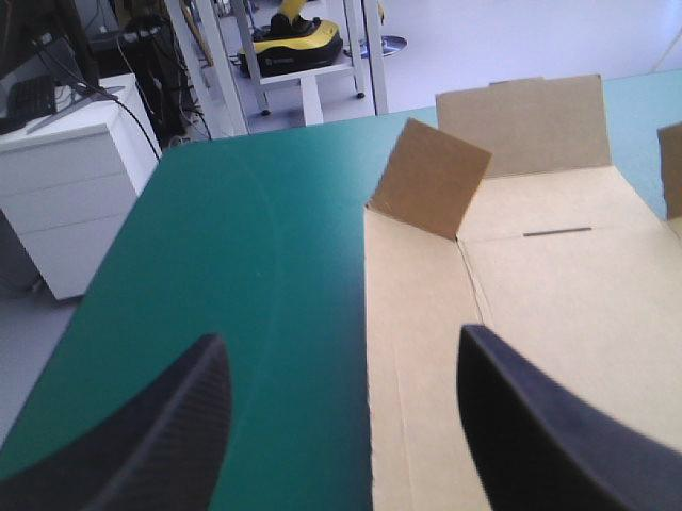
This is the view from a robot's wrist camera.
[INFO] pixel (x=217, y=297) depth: 49.3 cm
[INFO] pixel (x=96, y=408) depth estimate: 41.2 cm
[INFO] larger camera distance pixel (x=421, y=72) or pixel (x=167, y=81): Pixel (x=421, y=72)
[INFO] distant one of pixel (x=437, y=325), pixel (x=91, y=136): Pixel (x=91, y=136)
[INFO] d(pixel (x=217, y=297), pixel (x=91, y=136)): 123.6 cm
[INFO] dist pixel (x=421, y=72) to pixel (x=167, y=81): 164.2 cm
